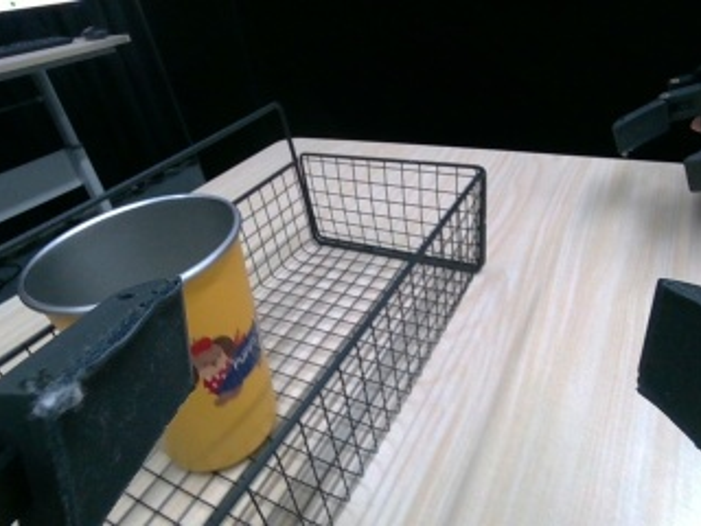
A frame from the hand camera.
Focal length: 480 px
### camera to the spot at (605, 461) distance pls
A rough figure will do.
The depth is 0.21 m.

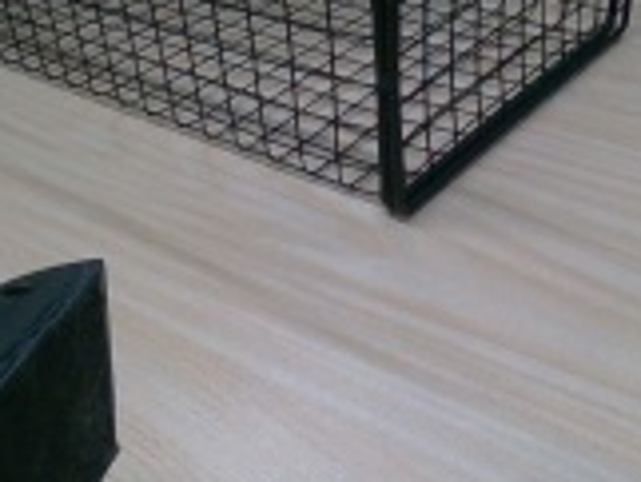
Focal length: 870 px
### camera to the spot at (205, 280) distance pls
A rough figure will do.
The depth is 0.22 m.

